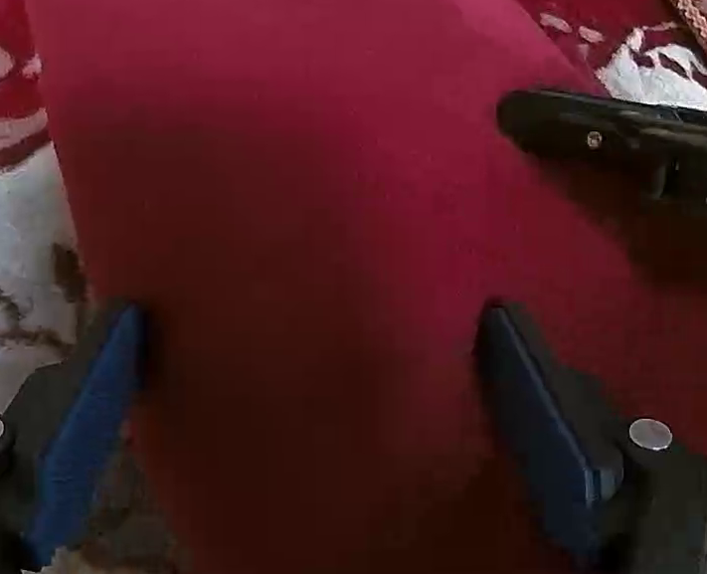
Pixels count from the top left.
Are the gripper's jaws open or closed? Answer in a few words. Open, with jaws apart
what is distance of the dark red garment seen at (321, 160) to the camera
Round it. About 5 inches.
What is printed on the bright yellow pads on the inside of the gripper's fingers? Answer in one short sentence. The pads on the gripper's fingers are blue, not yellow, and no print is visible on them.
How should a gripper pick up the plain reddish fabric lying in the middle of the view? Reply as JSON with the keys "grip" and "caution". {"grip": "pinch a fold or edge of the fabric between the fingers", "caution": "lift gently and avoid grabbing the patterned cloth underneath"}
